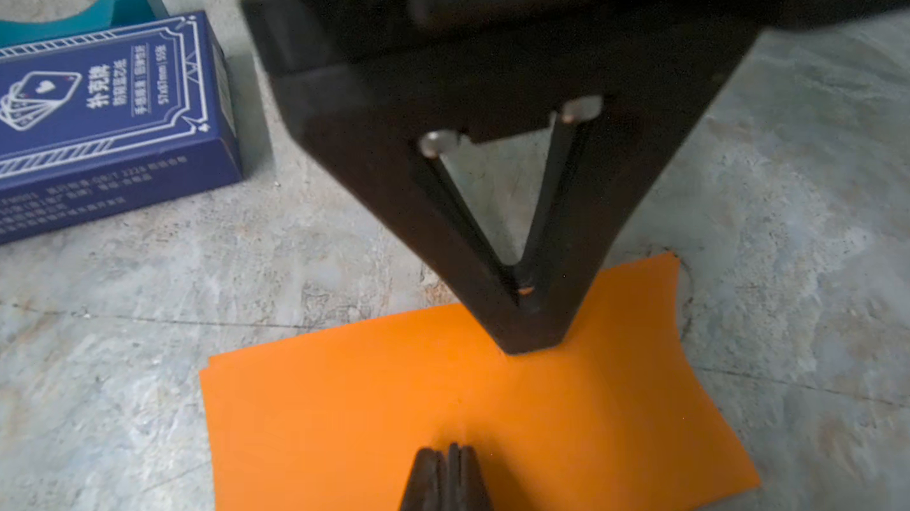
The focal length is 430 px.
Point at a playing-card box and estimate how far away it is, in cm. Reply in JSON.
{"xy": [26, 140], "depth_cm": 11.8}
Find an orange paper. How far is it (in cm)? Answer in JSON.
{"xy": [599, 434], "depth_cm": 10.2}
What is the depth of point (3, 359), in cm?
10.9
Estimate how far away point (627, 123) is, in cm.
6.4
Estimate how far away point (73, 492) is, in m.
0.096
